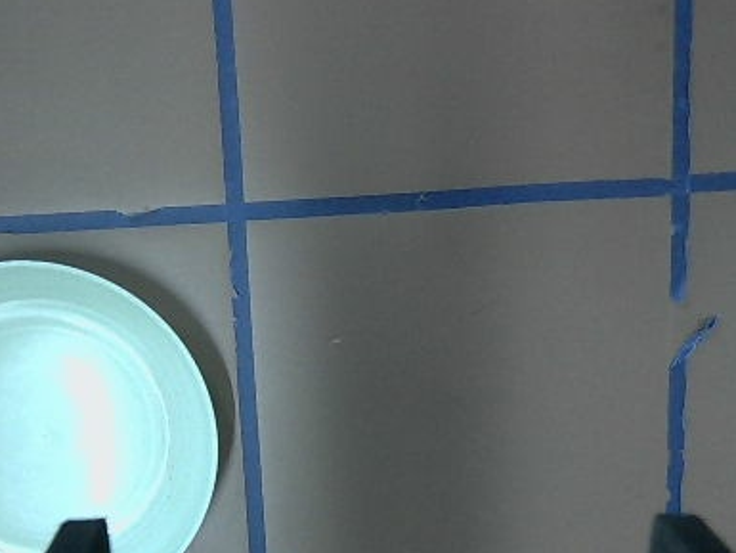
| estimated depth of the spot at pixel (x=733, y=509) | 0.52 meters. |
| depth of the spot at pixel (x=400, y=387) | 0.50 meters. |
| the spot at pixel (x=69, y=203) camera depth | 0.47 meters. |
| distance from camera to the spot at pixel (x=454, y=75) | 0.48 meters. |
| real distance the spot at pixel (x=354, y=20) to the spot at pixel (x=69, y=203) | 0.18 meters. |
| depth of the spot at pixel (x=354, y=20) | 0.47 meters. |
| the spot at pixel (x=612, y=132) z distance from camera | 0.49 meters. |
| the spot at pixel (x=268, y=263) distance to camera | 0.48 meters. |
